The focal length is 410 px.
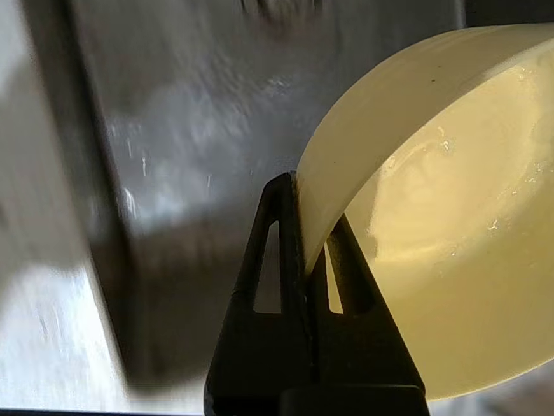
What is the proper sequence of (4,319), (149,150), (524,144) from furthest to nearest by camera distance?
1. (149,150)
2. (4,319)
3. (524,144)

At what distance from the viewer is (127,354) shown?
263 mm

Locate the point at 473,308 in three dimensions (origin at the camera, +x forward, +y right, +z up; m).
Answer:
(0.167, 0.077, -0.039)

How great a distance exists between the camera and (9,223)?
22.3 centimetres

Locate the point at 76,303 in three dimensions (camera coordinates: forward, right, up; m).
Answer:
(0.235, -0.117, -0.056)

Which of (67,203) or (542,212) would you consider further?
(67,203)

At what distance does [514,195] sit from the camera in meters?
0.167

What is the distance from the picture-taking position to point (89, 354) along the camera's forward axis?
243mm

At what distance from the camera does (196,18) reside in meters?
0.456

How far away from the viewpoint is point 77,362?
0.241 metres

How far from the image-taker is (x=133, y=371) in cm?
26.0

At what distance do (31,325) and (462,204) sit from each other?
0.762ft

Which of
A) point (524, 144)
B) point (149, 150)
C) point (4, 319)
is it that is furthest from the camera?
point (149, 150)

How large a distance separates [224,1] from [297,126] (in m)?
0.165

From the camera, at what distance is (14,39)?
0.209 metres

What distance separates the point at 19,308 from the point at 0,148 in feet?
0.292

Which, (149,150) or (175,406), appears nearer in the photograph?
(175,406)

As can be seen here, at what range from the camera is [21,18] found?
0.211 m

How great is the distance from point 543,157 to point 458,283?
0.057 m

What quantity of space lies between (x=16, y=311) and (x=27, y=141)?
0.096 m

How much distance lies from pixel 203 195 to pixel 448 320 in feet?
1.150

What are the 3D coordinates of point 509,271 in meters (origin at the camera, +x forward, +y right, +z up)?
(0.166, 0.090, -0.025)

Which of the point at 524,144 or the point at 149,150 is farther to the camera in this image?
the point at 149,150
